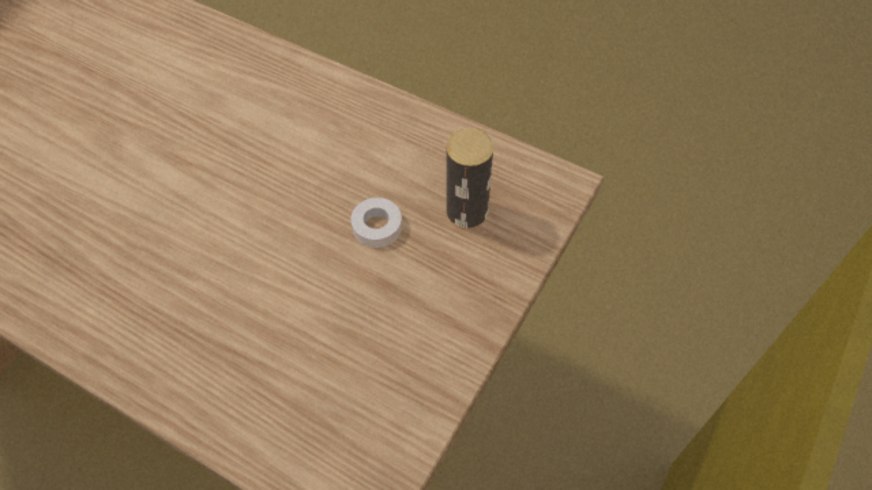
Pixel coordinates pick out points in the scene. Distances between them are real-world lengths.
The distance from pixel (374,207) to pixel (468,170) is 0.15m.
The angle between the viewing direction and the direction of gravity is 32°.
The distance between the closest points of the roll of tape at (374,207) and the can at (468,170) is 0.06m.
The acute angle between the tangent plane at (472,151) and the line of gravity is 90°.
